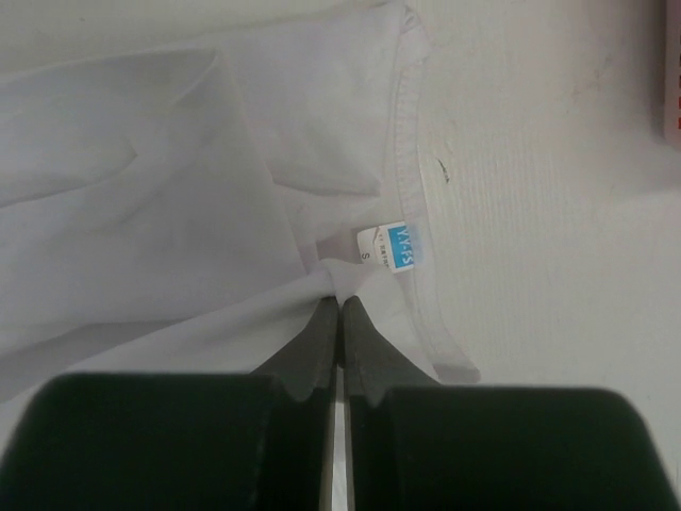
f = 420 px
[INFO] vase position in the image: No vase visible
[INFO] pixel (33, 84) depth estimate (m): 0.163
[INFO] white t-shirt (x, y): (160, 213)
